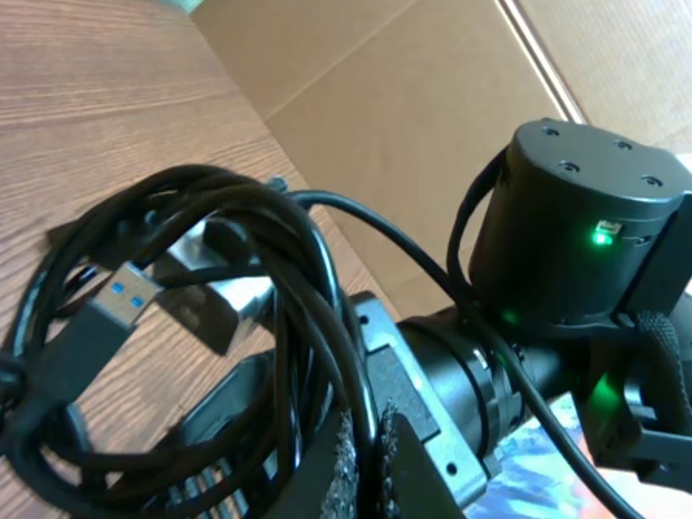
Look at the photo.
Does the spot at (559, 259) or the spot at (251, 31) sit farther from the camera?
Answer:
the spot at (251, 31)
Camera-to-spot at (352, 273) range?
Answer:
roughly 868 mm
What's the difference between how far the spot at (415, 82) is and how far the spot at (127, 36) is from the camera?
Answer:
roughly 110 mm
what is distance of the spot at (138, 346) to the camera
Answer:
roughly 463 mm
